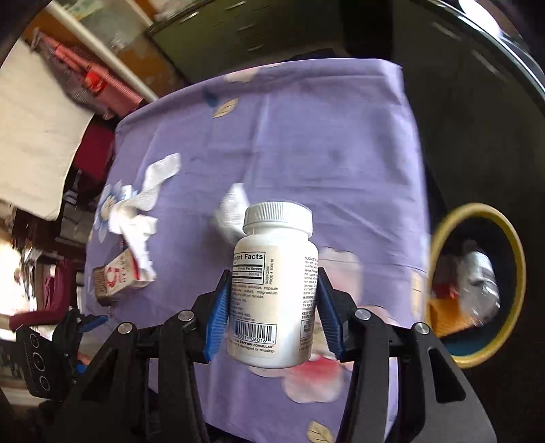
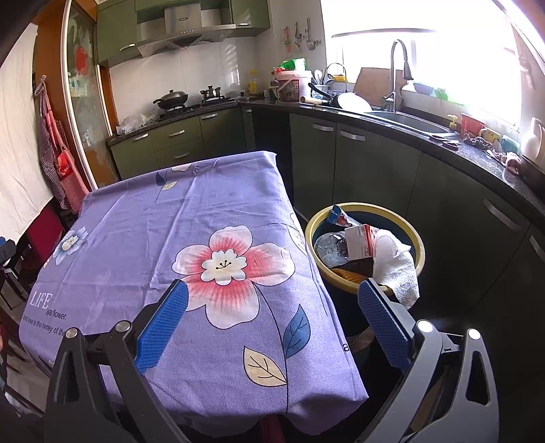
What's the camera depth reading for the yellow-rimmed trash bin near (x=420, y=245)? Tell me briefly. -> Approximately 12.4 inches.
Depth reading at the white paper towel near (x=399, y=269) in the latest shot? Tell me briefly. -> About 11.1 inches.
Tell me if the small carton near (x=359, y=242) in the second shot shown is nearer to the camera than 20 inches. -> Yes.
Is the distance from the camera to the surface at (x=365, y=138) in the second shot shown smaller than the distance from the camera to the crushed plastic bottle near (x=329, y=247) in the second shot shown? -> No.
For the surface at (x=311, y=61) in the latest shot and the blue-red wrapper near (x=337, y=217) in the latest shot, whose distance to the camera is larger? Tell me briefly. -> The surface at (x=311, y=61) in the latest shot sits farther back.
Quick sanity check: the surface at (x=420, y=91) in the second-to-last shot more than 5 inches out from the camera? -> Yes.
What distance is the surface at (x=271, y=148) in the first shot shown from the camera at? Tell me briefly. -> It's 9.8 inches away.
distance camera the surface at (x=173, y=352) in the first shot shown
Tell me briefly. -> The camera is 2.1 inches from the surface at (x=173, y=352) in the first shot shown.
